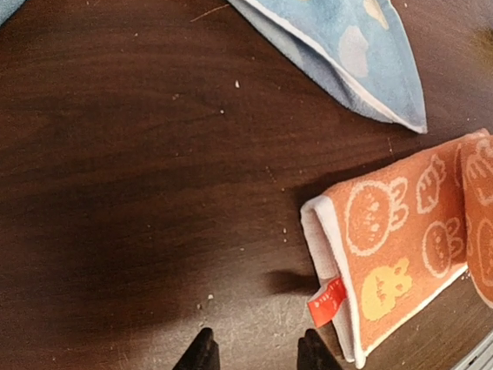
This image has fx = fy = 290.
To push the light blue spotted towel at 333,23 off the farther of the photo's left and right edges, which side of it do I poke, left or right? Right.
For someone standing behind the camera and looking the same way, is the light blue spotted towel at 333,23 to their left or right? Right.
